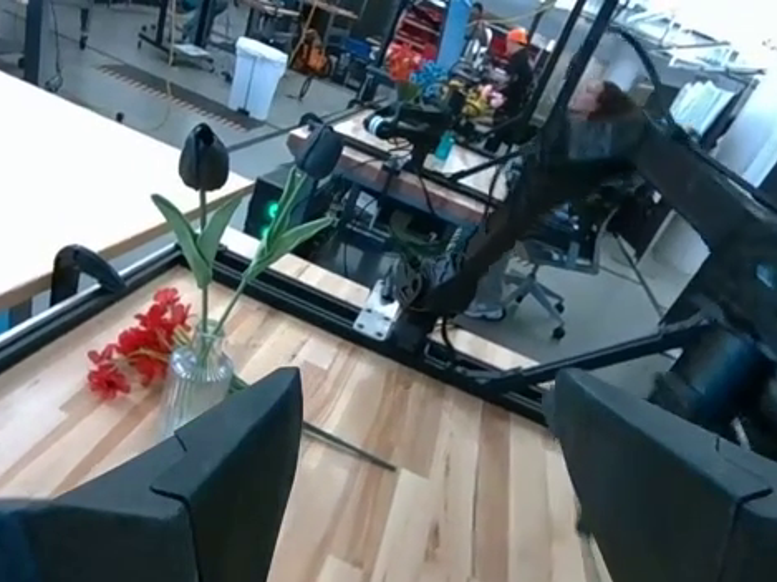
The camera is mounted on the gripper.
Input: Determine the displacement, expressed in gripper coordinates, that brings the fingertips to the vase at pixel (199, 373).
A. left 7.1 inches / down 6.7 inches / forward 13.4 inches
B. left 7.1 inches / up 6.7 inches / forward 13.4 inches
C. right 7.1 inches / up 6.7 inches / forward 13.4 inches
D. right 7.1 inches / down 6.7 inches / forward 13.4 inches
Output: A. left 7.1 inches / down 6.7 inches / forward 13.4 inches
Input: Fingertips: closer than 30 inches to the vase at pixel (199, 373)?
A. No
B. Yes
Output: B. Yes
